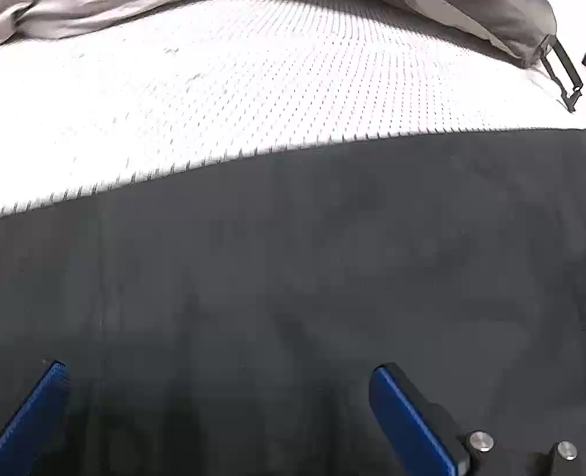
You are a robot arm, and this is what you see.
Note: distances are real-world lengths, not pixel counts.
The spot at (485, 444) and the spot at (386, 389) are 40 millimeters apart.
Of the spot at (265, 64) and the spot at (424, 473), the camera is farther from the spot at (265, 64).
The z-distance from the camera to the spot at (3, 450) is 52 millimeters.
The spot at (37, 31) appears at a camera distance of 368 millimeters.
The spot at (3, 450) and the spot at (37, 31) are 568 millimeters apart.
From the viewpoint of this photo, the spot at (386, 389) is 107 millimeters away.
